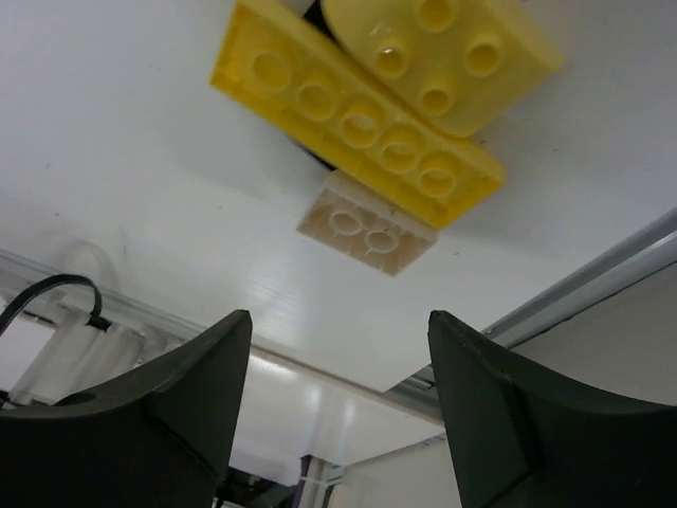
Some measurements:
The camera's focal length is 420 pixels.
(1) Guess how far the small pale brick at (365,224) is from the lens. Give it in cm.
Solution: Close to 15.8 centimeters.
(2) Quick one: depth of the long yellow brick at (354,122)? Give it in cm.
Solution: Maybe 13.1 centimeters.
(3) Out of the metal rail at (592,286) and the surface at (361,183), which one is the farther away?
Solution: the metal rail at (592,286)
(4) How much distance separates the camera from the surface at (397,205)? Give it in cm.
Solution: Looks like 15.3 centimeters.
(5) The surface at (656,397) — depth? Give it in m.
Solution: I'd estimate 0.206 meters.
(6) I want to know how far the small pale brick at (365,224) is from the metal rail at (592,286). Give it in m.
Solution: Close to 0.130 meters.
